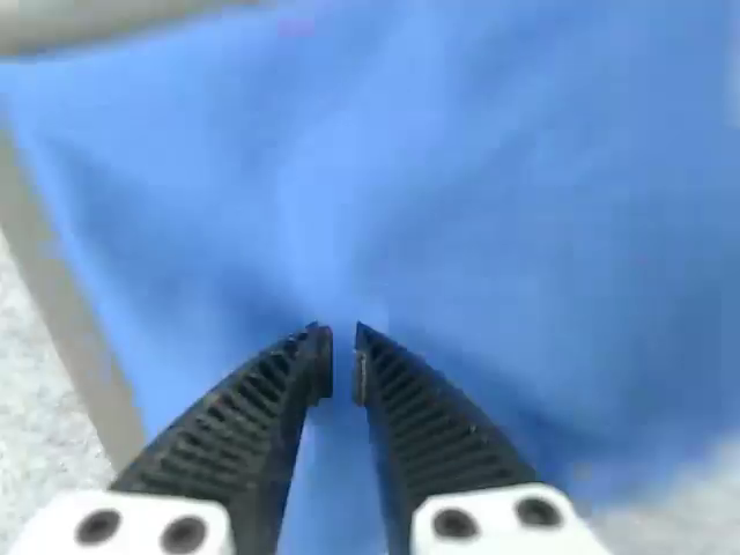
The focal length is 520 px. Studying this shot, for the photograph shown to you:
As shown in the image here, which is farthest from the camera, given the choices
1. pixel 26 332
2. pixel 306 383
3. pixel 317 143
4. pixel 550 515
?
pixel 26 332

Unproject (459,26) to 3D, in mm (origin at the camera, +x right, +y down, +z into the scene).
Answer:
(25, -63, 135)

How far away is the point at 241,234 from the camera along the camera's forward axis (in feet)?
0.49

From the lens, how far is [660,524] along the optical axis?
201 millimetres

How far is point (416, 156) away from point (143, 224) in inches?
3.13

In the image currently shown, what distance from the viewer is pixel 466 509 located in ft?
0.25

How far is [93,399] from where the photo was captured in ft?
0.58

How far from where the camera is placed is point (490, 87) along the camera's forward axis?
0.455 ft

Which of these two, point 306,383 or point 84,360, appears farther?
point 84,360

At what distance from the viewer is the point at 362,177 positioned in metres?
0.14

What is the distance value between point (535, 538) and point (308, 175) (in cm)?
10.4

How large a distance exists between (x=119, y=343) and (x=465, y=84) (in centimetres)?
12.5

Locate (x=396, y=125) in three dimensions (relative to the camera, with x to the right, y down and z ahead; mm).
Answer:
(9, -39, 141)

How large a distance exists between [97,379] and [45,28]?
10.6 centimetres

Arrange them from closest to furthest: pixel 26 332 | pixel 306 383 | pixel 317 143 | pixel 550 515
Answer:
pixel 550 515 < pixel 306 383 < pixel 317 143 < pixel 26 332

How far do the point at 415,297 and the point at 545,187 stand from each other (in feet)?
0.15

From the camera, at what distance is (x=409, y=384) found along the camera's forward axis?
0.11 metres

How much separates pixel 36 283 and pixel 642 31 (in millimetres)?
185

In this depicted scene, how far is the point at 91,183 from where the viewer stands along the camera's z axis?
15.1 cm

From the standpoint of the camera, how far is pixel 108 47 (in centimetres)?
14.2

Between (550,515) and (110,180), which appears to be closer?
(550,515)

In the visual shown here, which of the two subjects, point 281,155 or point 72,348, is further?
point 72,348

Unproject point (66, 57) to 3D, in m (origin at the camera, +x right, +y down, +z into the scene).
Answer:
(-0.080, -0.058, 0.143)
